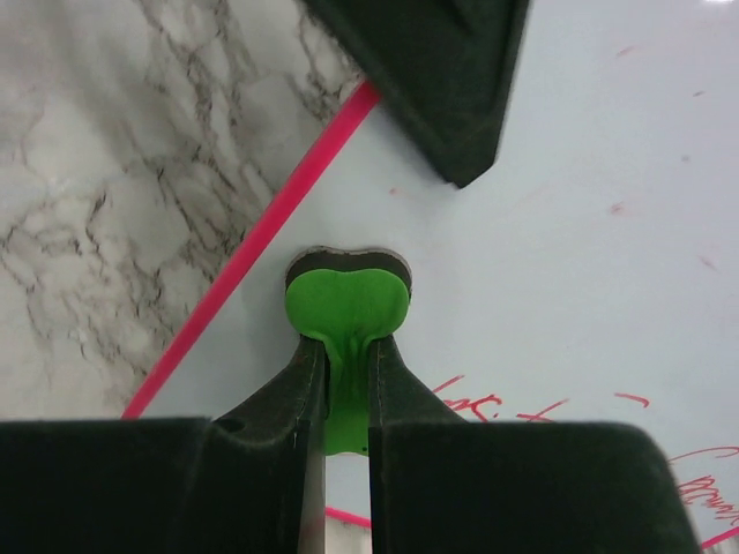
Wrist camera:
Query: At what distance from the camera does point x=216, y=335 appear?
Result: Maybe 15.2 cm.
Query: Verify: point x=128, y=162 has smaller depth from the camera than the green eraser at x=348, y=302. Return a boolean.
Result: false
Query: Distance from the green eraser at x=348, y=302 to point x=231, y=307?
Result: Around 4.5 cm, point to point.
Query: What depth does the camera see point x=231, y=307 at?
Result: About 14.6 cm from the camera.
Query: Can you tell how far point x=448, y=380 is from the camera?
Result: The camera is 17.6 cm from point x=448, y=380.
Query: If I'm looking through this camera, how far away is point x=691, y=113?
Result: I'd estimate 12.5 cm.
